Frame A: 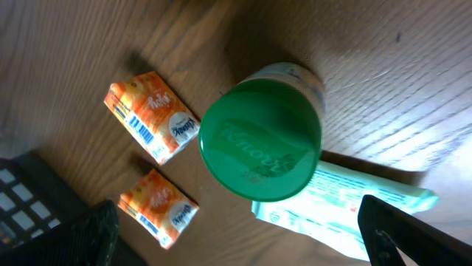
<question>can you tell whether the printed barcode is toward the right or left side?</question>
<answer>left</answer>
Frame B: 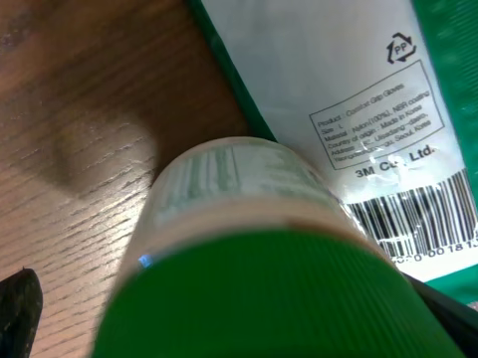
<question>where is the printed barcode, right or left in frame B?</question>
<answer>right</answer>
